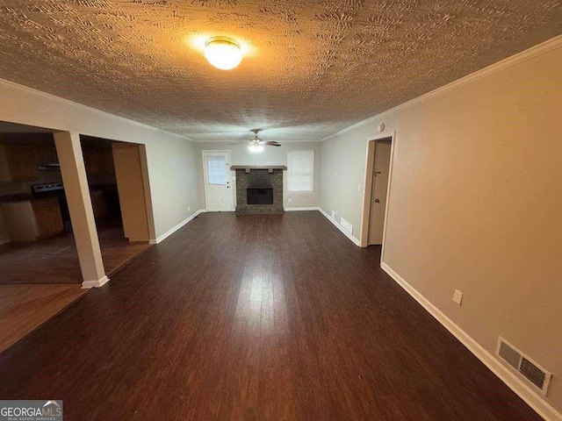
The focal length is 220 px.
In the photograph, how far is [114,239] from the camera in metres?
4.82

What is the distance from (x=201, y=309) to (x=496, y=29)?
3256 millimetres

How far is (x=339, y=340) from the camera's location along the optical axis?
2.08m

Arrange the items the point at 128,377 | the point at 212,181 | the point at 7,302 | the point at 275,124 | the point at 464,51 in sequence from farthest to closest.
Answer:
the point at 212,181 → the point at 275,124 → the point at 7,302 → the point at 128,377 → the point at 464,51

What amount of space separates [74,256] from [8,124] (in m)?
2.53

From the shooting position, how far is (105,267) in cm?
350

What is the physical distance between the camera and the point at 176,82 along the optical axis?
6.45 feet

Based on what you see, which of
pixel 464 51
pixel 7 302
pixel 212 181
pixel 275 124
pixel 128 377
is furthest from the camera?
pixel 212 181

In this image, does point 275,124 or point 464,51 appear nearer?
point 464,51

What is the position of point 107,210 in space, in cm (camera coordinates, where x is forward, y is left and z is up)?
(679, 530, -1)

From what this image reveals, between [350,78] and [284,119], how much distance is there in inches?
74.5

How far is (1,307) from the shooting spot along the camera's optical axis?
8.33 ft

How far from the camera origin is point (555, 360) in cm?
138

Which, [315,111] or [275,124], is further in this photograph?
[275,124]

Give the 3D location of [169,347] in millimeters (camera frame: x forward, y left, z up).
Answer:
(2012, 1013, -1243)

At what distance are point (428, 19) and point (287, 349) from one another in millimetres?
2466

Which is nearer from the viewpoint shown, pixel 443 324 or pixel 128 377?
pixel 128 377

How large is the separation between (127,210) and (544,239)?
5.75 metres

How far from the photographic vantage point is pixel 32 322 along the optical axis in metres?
2.30

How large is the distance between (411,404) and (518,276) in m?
1.17

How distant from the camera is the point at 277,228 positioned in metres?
5.64

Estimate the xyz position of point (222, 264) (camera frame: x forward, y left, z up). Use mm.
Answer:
(3680, 966, -894)

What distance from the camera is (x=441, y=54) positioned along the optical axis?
1.52 m
